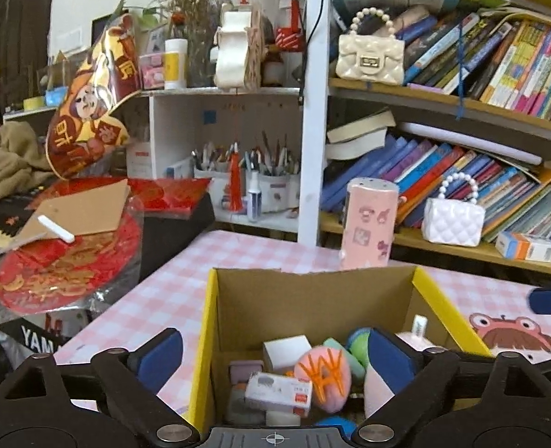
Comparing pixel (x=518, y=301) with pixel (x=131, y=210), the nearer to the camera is pixel (x=518, y=301).
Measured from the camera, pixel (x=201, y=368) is 21.8 cm away.
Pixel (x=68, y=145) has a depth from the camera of 73.5 cm.
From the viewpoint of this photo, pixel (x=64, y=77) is 97.4 cm away.
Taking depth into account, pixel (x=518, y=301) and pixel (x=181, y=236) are 65.2 cm apart.
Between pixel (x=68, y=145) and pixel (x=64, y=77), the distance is 46.6 cm.
